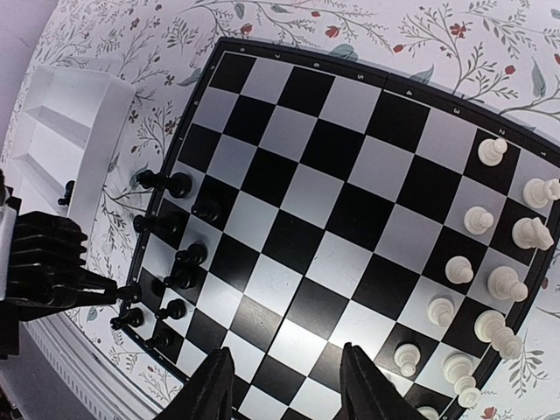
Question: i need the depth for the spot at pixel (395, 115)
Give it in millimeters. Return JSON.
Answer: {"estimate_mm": 166}

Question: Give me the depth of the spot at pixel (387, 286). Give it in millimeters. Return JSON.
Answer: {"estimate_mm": 164}

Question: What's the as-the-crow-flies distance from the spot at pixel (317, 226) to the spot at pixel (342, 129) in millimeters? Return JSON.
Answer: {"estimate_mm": 62}

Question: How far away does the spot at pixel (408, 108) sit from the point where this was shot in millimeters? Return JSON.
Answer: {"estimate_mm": 164}

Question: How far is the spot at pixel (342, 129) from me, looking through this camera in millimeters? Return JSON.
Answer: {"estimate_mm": 178}

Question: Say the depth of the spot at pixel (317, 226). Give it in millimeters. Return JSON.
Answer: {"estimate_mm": 180}

